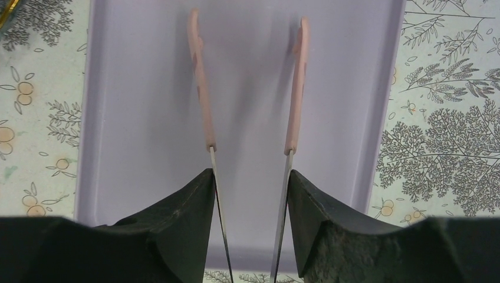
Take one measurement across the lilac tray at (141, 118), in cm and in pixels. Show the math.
Actual size: about 22.8 cm
Opposite edges: (83, 116), (378, 140)
Size in pixels = sqrt((378 - 83)^2 + (140 - 116)^2) = 296 px
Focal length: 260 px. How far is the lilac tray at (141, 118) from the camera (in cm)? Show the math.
Distance = focal length * actual size / size in pixels = 260 * 22.8 / 296 = 20.0 cm
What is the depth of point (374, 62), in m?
0.20
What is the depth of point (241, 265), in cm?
20.9
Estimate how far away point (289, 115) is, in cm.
20.2
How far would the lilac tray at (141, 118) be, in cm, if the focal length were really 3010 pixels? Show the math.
Distance = focal length * actual size / size in pixels = 3010 * 22.8 / 296 = 231.9 cm
